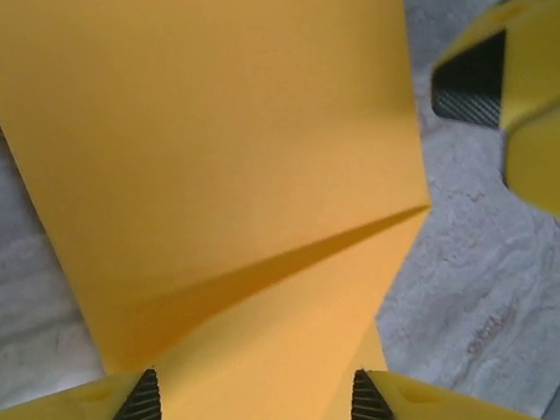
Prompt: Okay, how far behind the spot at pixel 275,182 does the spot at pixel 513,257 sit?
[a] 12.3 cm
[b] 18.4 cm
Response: a

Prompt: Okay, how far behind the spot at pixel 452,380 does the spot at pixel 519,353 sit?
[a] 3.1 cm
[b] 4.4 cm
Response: b

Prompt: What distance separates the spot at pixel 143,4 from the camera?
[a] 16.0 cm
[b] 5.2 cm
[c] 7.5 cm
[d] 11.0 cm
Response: d

